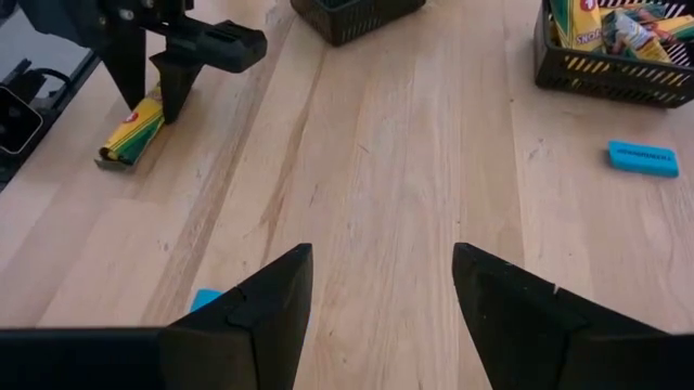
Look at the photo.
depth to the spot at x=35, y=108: 30.8 cm
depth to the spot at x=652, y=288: 24.7 cm
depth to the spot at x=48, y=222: 27.3 cm
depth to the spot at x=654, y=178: 29.3 cm
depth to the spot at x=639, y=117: 32.6 cm
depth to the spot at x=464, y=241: 26.6 cm
